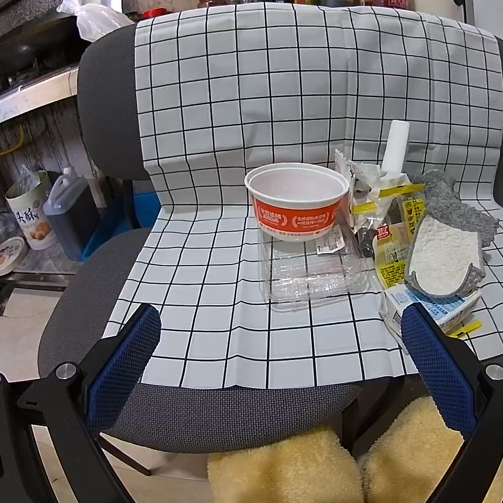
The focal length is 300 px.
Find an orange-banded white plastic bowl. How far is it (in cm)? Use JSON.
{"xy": [302, 186], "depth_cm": 47.2}
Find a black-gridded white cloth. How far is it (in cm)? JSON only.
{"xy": [239, 88], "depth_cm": 42.9}
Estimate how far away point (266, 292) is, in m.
0.369
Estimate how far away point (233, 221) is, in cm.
51.1
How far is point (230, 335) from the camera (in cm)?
32.0
